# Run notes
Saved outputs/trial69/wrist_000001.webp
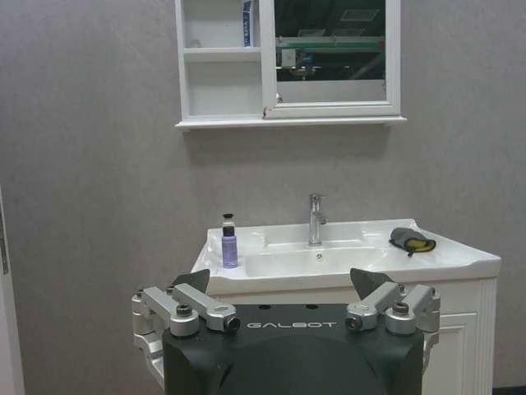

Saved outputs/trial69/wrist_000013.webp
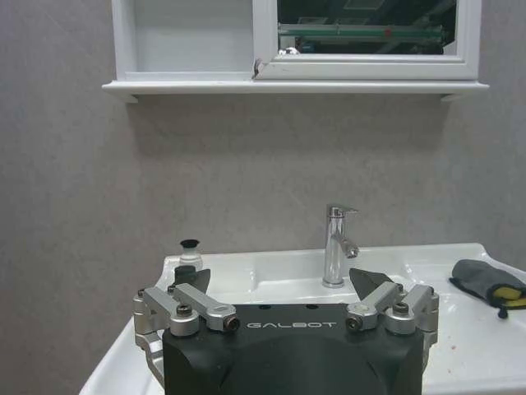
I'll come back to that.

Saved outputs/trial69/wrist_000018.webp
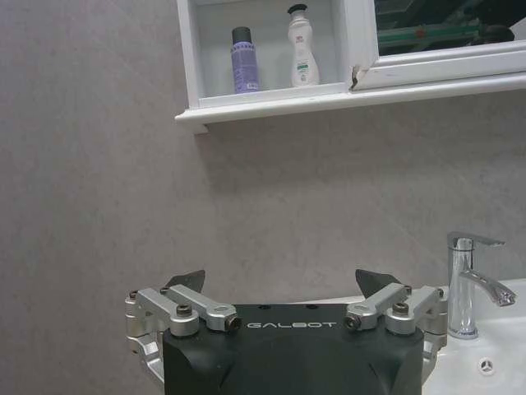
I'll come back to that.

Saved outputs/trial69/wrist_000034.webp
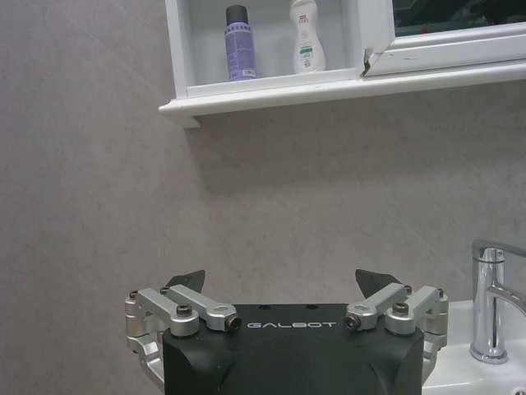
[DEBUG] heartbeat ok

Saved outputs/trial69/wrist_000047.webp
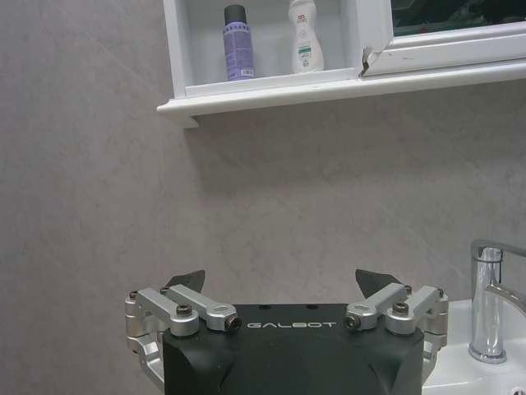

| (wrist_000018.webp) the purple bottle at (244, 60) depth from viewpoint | 563 millimetres. |
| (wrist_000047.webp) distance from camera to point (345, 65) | 560 millimetres. |
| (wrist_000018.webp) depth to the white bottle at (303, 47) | 558 millimetres. |
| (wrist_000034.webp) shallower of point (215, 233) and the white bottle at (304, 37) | The white bottle at (304, 37). |
